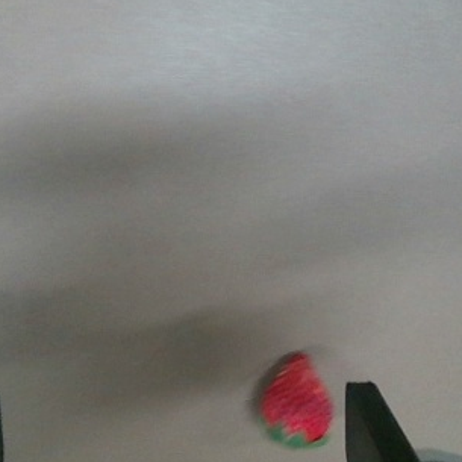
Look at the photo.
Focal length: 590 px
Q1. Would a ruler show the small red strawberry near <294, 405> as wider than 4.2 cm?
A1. No.

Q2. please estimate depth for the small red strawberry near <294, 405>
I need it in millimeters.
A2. 239 mm.

